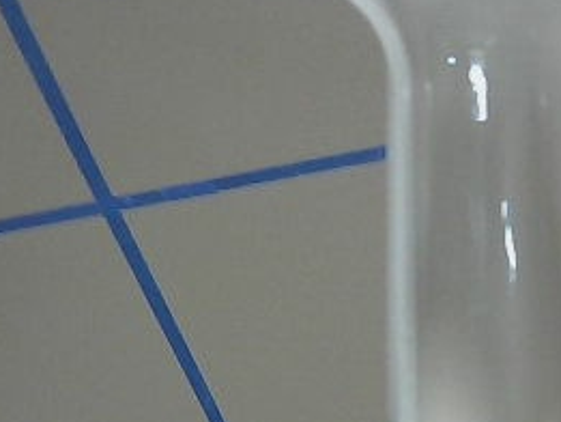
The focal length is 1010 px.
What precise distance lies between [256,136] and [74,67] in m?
0.10

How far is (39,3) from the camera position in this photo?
0.48m

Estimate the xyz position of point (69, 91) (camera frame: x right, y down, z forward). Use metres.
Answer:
(-0.102, -0.058, 0.514)

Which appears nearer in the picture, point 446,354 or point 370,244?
point 446,354

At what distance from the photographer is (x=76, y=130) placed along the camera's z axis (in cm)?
52.9

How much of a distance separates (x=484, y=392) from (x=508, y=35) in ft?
0.18

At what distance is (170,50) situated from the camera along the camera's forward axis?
1.636 feet

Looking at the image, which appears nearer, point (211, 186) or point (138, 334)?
point (211, 186)

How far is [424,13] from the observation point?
152 millimetres

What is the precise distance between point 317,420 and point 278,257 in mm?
153

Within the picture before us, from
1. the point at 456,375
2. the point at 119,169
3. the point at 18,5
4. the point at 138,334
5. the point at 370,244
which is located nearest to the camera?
the point at 456,375

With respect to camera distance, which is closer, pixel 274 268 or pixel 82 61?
pixel 82 61

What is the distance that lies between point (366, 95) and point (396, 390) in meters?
0.38

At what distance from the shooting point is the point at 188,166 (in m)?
0.54

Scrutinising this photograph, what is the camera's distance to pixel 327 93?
1.685 ft

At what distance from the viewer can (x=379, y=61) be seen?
19.77 inches

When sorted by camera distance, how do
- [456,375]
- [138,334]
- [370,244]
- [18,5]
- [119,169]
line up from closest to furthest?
1. [456,375]
2. [18,5]
3. [119,169]
4. [370,244]
5. [138,334]

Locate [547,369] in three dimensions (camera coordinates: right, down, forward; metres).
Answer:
(0.039, 0.023, 0.145)

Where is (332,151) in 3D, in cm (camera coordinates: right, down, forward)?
(2.8, -3.1, 53.7)

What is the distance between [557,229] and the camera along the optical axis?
147 mm

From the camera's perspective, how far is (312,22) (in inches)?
19.21

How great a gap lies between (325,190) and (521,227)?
40.5 cm
